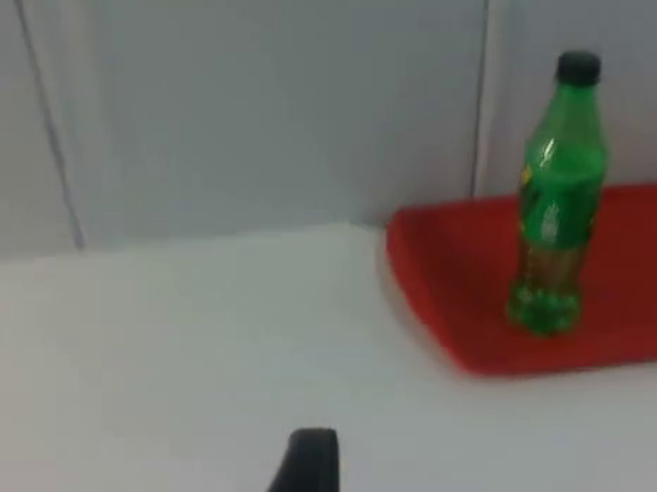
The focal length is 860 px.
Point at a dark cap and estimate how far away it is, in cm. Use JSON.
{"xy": [578, 65], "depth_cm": 60.5}
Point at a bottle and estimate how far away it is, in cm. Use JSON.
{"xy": [566, 155], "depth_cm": 62.9}
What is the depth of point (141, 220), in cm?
83.9
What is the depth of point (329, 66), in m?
0.776
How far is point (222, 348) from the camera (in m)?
0.720
